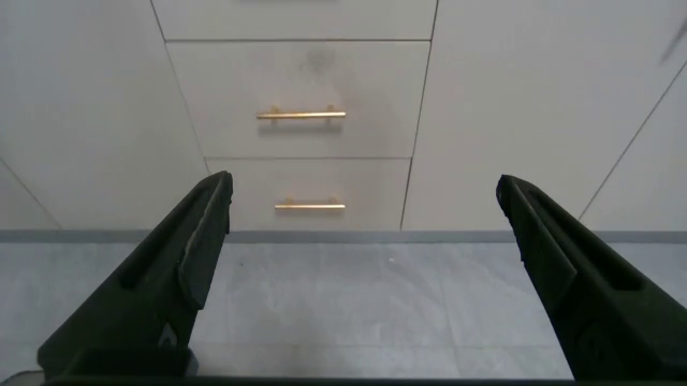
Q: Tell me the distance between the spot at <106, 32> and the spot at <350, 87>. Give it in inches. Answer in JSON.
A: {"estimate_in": 14.3}
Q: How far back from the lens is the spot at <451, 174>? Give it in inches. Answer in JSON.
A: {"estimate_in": 27.9}
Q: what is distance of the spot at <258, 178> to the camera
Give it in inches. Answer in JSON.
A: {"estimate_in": 27.8}
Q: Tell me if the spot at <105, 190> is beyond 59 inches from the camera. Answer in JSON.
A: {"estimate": false}
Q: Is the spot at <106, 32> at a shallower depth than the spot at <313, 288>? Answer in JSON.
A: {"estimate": true}
